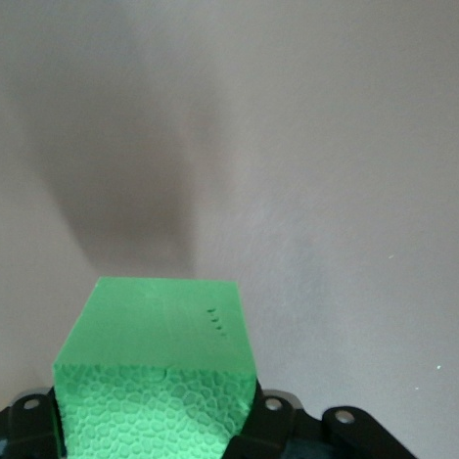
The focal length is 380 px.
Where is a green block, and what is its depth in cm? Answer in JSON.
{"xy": [156, 376], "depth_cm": 10.9}
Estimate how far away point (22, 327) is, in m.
0.258
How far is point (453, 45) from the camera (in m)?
0.191
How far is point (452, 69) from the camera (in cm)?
19.4
